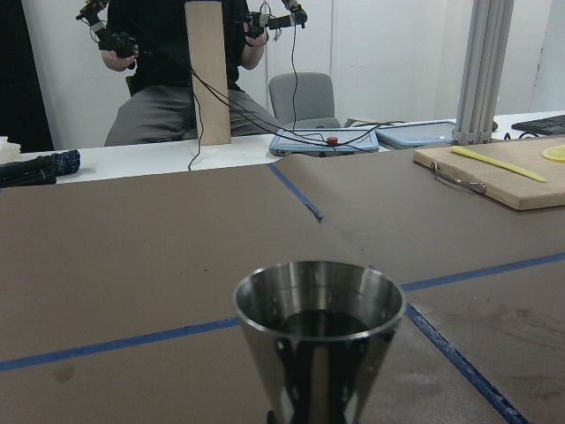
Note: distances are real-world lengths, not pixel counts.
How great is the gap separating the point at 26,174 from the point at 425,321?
2.905ft

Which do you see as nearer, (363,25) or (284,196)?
(284,196)

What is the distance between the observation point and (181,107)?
59.15 inches

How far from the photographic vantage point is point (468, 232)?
441mm

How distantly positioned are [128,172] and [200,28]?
45.3 centimetres

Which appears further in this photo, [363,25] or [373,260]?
[363,25]

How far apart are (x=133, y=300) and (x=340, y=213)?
0.849ft

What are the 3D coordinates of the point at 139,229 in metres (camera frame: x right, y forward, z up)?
(-0.163, 0.467, -0.017)

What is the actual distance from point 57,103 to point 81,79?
0.184 metres

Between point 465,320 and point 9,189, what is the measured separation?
0.622 metres

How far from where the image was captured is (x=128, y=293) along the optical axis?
348mm

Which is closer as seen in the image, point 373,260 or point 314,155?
point 373,260

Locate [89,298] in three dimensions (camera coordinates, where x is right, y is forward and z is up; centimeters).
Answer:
(-16.2, 34.4, -7.0)

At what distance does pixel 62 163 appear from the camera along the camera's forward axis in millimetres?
973

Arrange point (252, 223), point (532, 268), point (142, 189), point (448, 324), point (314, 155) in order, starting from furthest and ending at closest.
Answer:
1. point (314, 155)
2. point (142, 189)
3. point (252, 223)
4. point (532, 268)
5. point (448, 324)

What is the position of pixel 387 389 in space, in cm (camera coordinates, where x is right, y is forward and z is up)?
(6.3, 24.9, -10.6)

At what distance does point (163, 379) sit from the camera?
25.9 cm

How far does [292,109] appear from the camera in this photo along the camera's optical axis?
2.156 meters

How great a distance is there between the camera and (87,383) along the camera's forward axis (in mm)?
257

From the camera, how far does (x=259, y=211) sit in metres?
0.506

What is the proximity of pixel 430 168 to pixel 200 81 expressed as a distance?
30.39 inches

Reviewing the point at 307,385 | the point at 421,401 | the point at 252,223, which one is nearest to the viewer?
the point at 307,385

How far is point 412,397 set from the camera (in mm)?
242
